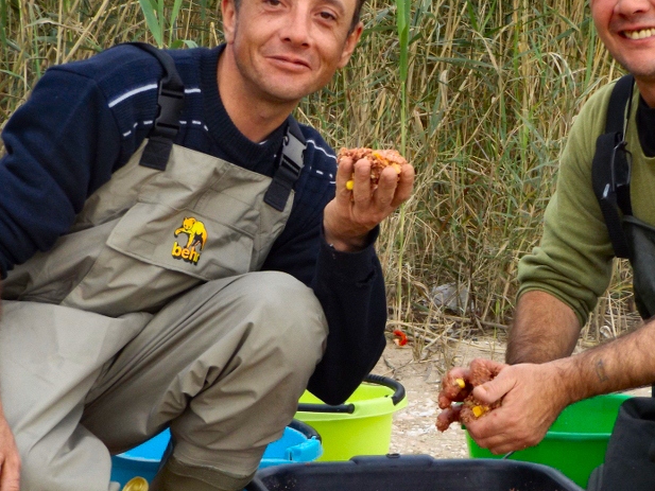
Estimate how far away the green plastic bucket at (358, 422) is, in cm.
294.7
